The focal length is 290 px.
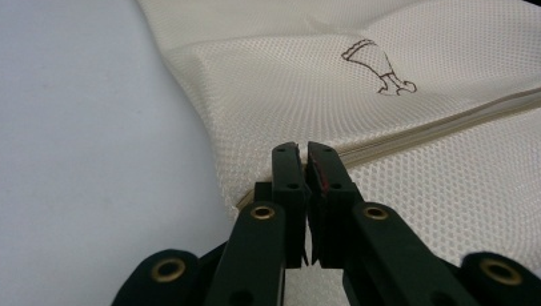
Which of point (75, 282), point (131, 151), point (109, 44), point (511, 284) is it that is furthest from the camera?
point (109, 44)

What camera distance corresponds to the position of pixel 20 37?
26.4 cm

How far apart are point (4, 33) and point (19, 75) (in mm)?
65

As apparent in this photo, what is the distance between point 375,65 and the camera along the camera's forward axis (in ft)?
0.937

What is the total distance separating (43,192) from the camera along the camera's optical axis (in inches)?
6.99

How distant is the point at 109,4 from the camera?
317mm

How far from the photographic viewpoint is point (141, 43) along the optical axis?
0.281 metres

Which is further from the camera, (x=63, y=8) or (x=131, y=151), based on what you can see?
(x=63, y=8)

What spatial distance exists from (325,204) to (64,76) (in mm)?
258

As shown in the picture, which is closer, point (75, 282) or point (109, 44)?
point (75, 282)

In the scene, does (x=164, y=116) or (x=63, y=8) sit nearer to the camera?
(x=164, y=116)

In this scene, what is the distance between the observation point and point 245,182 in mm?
150

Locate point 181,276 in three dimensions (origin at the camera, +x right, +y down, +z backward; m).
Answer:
(-0.018, 0.025, -0.059)

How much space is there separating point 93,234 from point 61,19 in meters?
0.245

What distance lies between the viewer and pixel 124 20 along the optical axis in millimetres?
301

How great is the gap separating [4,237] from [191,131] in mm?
123

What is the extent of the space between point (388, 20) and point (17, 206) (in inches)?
14.66

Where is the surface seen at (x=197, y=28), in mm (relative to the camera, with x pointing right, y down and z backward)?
(-78, -133, -308)

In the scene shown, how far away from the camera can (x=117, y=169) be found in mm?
194

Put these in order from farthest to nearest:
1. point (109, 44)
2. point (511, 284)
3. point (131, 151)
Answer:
point (109, 44) > point (131, 151) > point (511, 284)

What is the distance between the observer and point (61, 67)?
0.247 meters

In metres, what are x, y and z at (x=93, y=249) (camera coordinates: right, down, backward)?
(-0.098, 0.054, -0.161)
